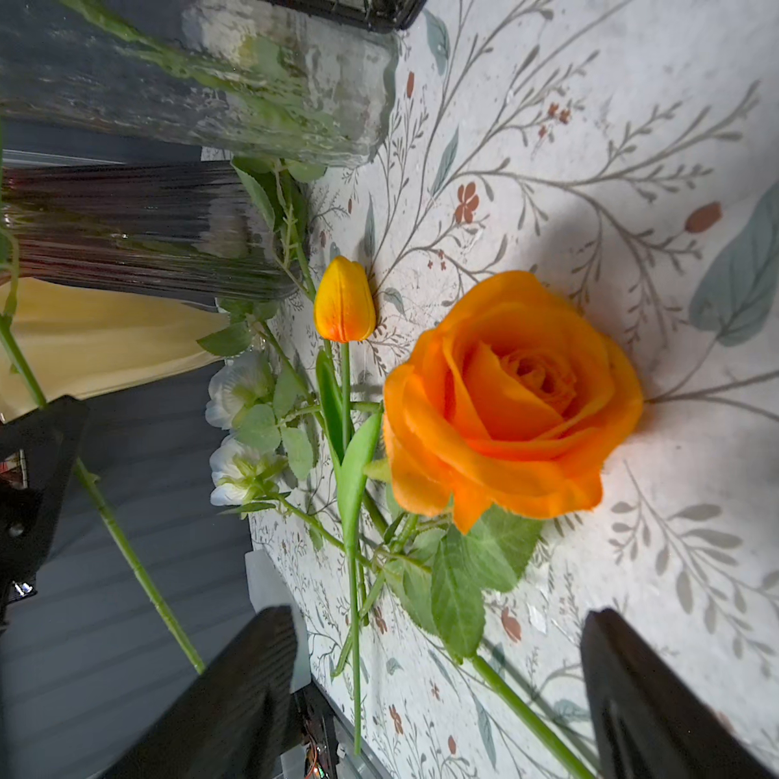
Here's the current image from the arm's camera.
Operator: Turned a quarter turn counterclockwise, would the yellow vase at (x=103, y=342) sit above the orange tulip at (x=345, y=320) in the picture?
Robot: no
Operator: For someone facing the camera, would it be right to tell them the green stem at (x=488, y=674) is on their right compared to the orange tulip at (x=345, y=320)?
Robot: no
